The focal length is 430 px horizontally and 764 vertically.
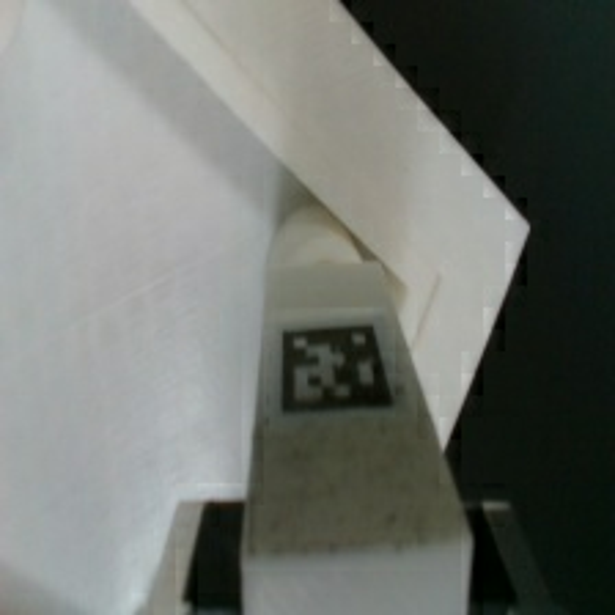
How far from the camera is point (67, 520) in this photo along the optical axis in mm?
156

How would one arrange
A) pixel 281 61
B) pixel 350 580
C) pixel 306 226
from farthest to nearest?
pixel 306 226, pixel 281 61, pixel 350 580

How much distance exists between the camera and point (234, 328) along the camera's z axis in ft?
0.492

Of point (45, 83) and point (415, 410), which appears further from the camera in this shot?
point (45, 83)

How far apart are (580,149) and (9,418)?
0.205m

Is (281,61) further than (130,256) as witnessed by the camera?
No

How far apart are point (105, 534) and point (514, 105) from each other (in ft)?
0.552

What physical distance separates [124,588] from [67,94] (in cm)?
10.2

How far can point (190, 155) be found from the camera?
13.7cm

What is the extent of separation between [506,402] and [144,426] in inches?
5.39

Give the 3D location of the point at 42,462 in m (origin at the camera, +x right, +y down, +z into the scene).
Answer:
(-0.094, 0.031, 0.151)

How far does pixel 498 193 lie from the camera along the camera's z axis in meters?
0.124

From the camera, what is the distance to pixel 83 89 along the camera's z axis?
0.427 ft

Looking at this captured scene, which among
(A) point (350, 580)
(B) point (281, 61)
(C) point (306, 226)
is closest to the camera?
(A) point (350, 580)

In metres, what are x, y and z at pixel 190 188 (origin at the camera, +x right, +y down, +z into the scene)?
(-0.039, -0.021, 0.139)

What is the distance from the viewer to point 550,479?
0.593ft

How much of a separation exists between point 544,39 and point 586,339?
6.9cm

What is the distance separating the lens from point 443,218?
123mm

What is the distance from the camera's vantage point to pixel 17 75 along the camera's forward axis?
0.418 feet

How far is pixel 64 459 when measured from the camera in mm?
152

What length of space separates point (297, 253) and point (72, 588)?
11.3 cm

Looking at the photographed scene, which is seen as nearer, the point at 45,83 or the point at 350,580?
the point at 350,580

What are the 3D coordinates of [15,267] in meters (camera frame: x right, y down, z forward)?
(-0.094, -0.006, 0.138)
